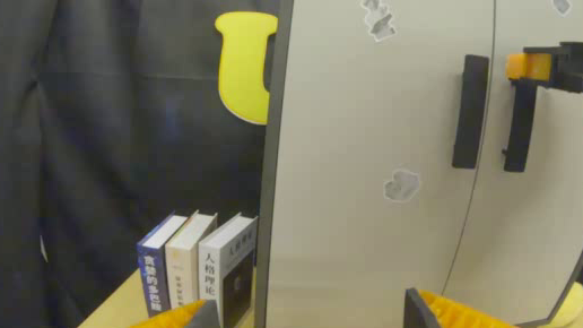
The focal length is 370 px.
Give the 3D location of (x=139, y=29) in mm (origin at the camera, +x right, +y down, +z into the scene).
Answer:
(-407, -387, 829)

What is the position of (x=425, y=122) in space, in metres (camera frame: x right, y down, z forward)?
(0.161, -0.054, 0.410)

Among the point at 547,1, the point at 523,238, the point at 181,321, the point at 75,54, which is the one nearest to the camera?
the point at 181,321

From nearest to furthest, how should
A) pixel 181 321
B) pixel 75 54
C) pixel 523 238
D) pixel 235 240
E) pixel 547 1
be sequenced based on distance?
pixel 181 321, pixel 547 1, pixel 523 238, pixel 235 240, pixel 75 54

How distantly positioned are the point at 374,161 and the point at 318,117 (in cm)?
9.1

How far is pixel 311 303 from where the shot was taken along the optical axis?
0.487m

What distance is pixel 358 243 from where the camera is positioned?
0.457 meters

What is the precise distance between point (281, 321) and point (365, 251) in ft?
0.597

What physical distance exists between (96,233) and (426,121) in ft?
3.142

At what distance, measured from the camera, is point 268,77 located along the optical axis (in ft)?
2.746

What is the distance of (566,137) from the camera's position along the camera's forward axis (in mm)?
404

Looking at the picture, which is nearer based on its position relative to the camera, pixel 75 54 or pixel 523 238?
pixel 523 238

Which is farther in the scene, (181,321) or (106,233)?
(106,233)

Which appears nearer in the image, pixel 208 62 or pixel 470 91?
pixel 470 91

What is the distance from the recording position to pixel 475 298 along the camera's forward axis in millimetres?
478

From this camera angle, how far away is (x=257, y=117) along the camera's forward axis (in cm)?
85.9

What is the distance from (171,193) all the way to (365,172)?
659mm

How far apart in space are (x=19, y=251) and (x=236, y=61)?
0.829 meters

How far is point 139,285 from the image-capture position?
66.9 cm

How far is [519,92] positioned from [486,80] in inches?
2.30

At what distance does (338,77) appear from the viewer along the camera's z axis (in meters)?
0.401

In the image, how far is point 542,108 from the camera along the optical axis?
396 millimetres

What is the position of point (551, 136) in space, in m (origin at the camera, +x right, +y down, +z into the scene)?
(0.359, -0.032, 0.405)
